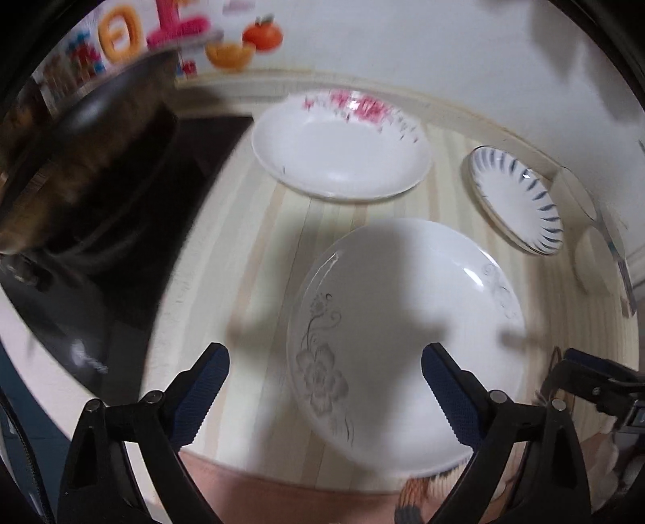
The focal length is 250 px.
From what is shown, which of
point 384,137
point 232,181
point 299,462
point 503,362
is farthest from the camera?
point 384,137

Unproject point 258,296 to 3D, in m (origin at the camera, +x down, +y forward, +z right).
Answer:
(0.019, 0.199, -0.055)

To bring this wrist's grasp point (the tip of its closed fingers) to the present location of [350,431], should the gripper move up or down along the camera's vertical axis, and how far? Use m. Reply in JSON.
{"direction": "down", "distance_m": 0.079}

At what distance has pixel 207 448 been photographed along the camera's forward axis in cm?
14.7

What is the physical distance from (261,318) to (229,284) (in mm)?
41

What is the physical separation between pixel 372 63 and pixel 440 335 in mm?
360

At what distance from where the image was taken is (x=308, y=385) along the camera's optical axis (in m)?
0.15

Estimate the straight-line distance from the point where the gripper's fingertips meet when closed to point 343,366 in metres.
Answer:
0.06

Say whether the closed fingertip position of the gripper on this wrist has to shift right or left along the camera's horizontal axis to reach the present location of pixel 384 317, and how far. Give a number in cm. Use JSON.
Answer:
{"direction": "right", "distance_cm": 5.0}

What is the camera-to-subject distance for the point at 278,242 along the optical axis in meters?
0.22

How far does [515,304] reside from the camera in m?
0.18

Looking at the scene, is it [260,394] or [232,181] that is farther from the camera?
[232,181]

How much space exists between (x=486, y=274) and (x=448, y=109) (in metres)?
0.27

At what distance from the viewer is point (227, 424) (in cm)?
15.7

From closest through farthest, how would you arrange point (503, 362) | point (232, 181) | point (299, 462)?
point (299, 462) → point (503, 362) → point (232, 181)

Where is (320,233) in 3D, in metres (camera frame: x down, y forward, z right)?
(-0.036, 0.225, -0.004)

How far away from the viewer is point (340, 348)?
0.591ft

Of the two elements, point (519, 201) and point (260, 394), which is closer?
point (260, 394)

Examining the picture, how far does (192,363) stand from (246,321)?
2.36 inches

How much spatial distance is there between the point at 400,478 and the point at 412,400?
73 millimetres

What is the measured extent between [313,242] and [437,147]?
234 mm

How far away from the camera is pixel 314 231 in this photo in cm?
22.5

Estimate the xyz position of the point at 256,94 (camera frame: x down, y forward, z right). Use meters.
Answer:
(-0.288, 0.314, -0.110)

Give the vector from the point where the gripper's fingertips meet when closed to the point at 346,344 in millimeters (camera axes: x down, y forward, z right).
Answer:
(20, 53, 17)

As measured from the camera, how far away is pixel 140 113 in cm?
11.8

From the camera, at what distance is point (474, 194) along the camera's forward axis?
26.1cm
